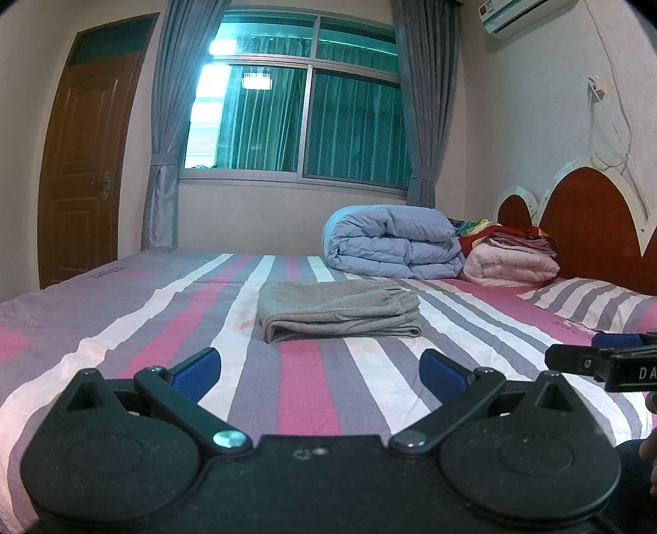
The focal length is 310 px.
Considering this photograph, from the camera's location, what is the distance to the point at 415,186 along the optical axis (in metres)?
1.87

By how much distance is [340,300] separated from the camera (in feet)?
1.96

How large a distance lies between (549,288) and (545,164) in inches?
32.17

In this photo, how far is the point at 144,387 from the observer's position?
0.08 m

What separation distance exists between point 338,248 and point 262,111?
1.28m

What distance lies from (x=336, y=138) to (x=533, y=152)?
4.082 ft

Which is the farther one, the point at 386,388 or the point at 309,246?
the point at 309,246

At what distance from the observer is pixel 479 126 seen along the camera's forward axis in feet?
5.65

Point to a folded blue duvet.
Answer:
(393, 242)

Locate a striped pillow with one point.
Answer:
[591, 304]

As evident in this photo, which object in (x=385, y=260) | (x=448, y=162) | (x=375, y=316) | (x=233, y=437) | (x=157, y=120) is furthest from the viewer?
(x=448, y=162)

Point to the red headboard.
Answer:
(595, 222)

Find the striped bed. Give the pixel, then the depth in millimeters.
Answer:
[304, 382], 351 millimeters

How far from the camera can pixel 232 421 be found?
0.854ft

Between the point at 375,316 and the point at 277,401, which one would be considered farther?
the point at 375,316

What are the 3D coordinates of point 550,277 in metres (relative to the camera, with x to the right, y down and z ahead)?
(1.033, -0.027, 1.087)

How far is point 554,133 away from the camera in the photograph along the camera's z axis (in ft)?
3.58

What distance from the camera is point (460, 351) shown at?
46.8cm

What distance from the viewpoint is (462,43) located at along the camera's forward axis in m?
1.71

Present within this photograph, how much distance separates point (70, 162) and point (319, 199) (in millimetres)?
1797

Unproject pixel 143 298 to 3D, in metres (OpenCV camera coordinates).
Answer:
(-0.397, 0.034, 0.602)
